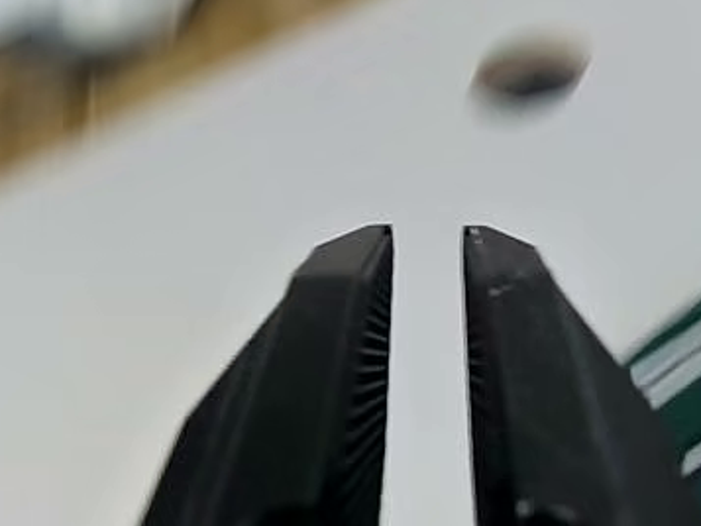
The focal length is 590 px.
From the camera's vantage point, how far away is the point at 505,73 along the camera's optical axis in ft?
0.84

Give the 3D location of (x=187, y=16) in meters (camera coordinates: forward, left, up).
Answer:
(0.410, 0.108, 0.166)

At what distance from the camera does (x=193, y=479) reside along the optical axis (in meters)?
0.06

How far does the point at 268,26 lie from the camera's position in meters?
0.36

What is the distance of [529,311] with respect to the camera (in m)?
0.07

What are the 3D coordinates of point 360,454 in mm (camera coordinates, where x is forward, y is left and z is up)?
(62, -1, -19)

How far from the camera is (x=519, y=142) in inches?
8.99

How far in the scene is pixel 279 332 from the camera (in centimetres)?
7.2

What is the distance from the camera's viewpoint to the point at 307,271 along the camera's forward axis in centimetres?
8.1

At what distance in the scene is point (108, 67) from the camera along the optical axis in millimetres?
395

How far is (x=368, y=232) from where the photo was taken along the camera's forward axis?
9.4cm
